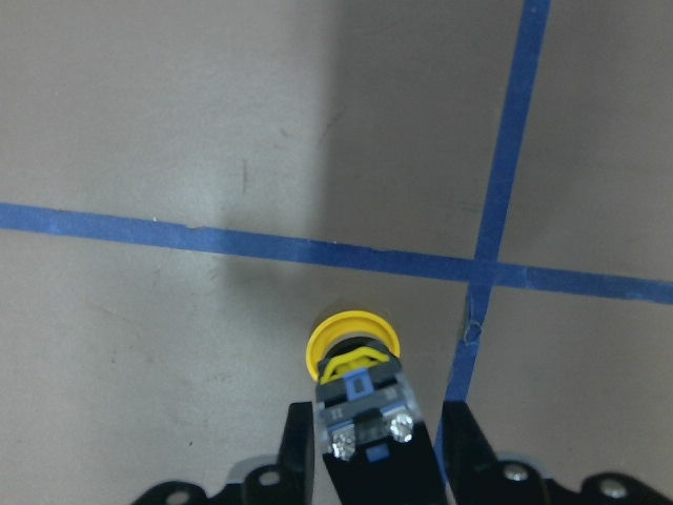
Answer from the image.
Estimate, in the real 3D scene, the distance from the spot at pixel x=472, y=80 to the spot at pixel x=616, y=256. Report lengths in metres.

0.098 metres

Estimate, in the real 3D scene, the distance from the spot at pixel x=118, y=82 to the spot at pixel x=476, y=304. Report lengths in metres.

0.163 metres

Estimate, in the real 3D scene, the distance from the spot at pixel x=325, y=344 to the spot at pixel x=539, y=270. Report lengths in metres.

0.095 metres

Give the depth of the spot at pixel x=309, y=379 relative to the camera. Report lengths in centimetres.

21.3 centimetres

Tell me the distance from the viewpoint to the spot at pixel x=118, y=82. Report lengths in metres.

0.172 metres

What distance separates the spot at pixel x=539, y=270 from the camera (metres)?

0.207 metres

